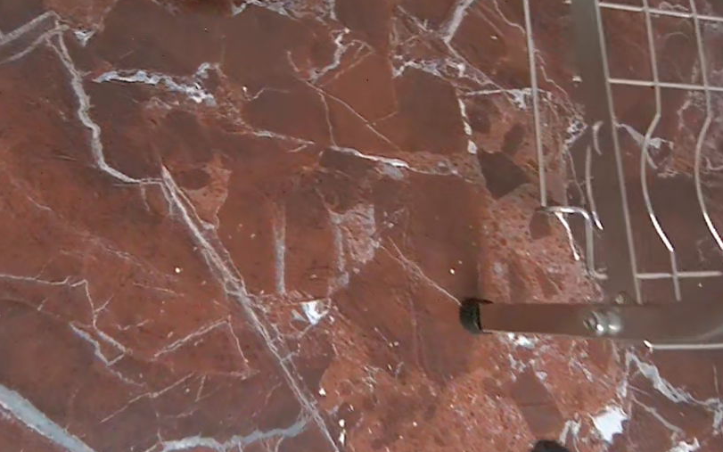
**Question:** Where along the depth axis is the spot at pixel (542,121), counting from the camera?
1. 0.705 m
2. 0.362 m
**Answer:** 2

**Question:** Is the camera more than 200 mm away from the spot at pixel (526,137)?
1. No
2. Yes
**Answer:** 2

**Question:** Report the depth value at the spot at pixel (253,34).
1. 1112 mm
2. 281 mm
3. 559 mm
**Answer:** 2

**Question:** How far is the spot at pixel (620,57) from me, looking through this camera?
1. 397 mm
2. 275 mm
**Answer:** 1

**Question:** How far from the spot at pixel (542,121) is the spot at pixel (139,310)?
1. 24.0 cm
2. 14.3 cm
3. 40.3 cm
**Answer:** 1

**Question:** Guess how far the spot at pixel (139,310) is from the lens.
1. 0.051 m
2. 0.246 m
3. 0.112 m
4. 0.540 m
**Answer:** 2

